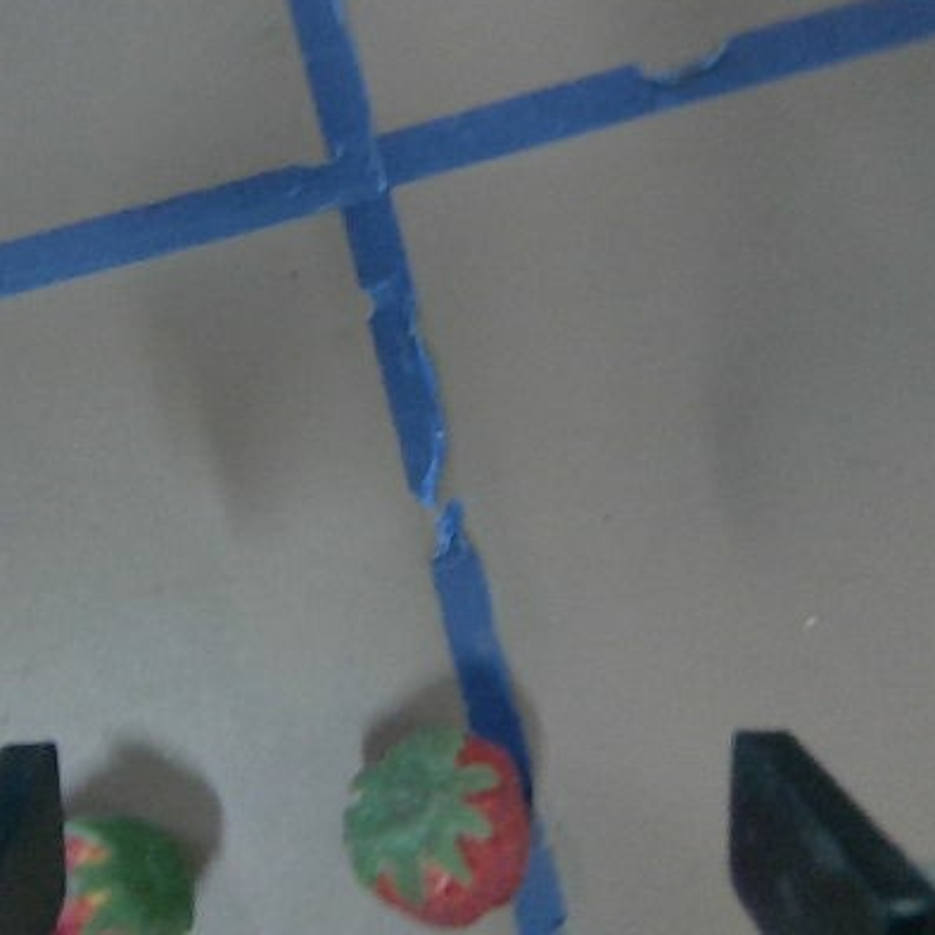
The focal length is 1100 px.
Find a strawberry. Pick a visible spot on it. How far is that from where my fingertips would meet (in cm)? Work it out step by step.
Where the fingertips would meet: at (388, 766), depth ≈ 16.0 cm
Strawberry: at (435, 822), depth ≈ 18.4 cm
Ahead = object depth - fingertip depth = 18.4 - 16.0 = 2.4 cm
Right of the fingertips ≈ 1.0 cm
Down from the fingertips ≈ 1.8 cm
Distance = √(ahead² + right² + down²) = √(2.4² + 1.0² + 1.8²) = 3.2 cm
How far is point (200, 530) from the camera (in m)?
0.208
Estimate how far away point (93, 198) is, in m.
0.206
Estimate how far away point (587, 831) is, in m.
0.210
